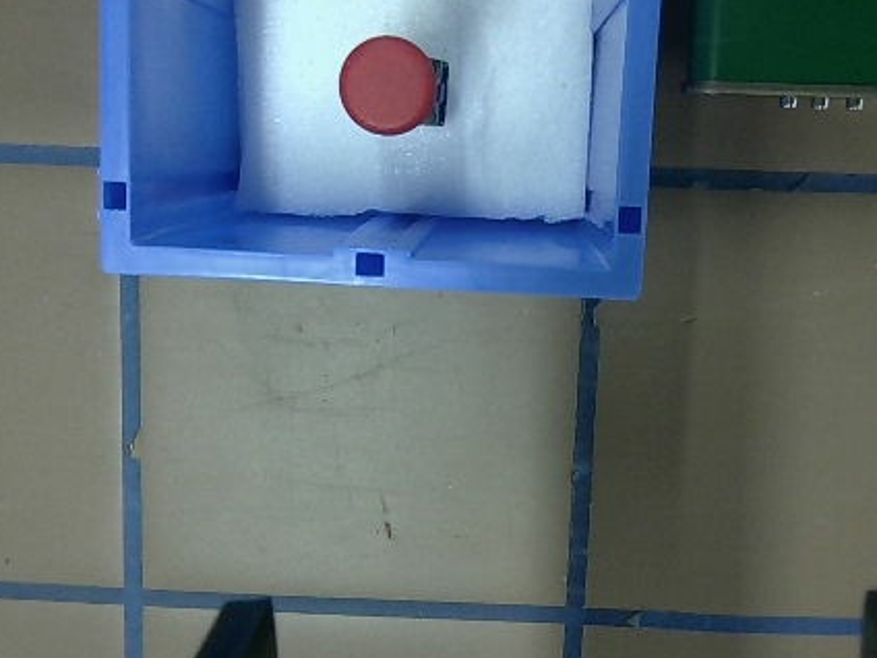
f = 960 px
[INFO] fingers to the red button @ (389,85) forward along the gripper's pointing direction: 22.5 centimeters
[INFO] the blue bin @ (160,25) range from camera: 37.0 centimeters
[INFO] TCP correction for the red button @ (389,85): left by 5.2 centimeters, up by 10.7 centimeters
